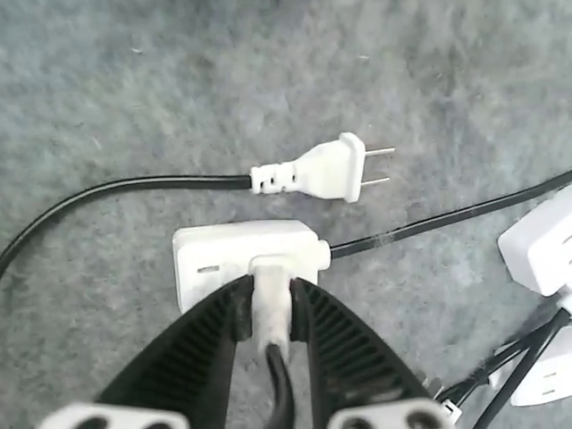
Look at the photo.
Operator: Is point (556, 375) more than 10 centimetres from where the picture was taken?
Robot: Yes
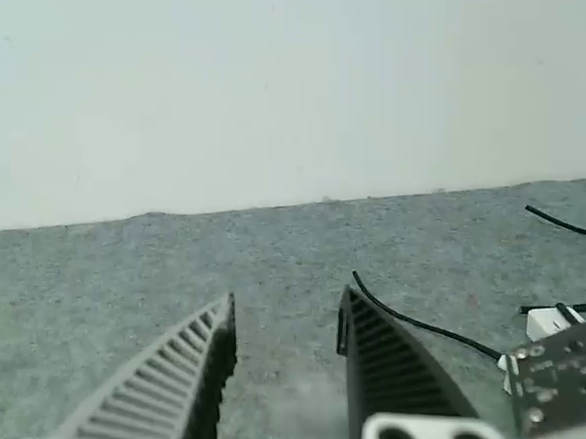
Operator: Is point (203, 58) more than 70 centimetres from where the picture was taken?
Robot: No
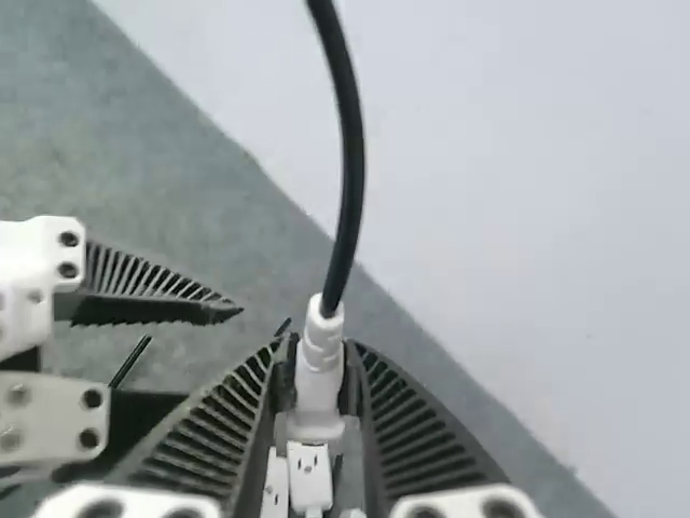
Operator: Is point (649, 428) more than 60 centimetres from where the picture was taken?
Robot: No
